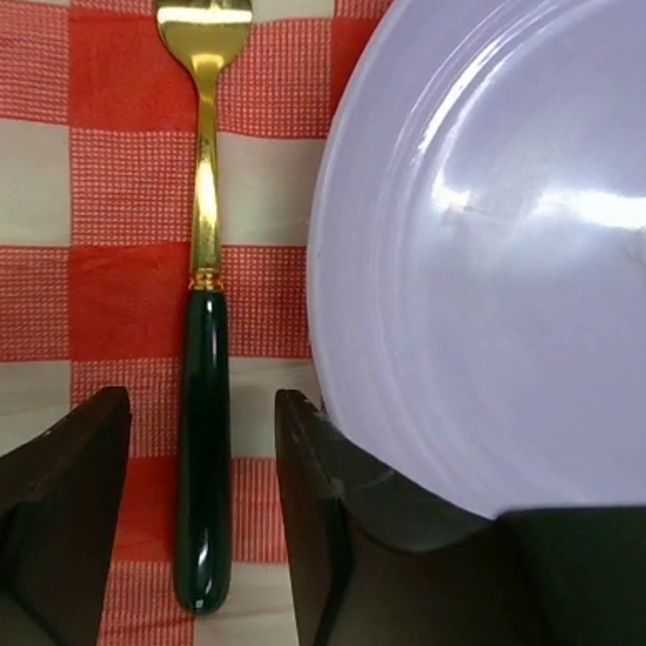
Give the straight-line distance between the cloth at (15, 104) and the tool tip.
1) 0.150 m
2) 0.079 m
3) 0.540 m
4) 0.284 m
2
